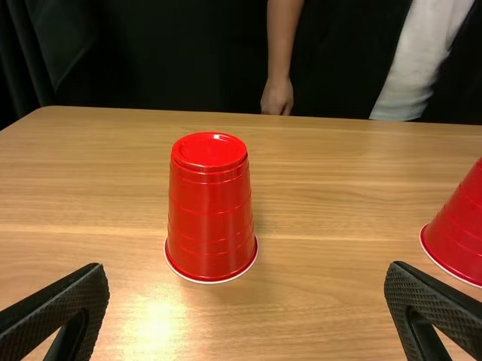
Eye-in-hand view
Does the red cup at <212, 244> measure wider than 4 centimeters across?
yes
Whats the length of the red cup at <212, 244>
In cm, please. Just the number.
13.5
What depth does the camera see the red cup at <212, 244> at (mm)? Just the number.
248
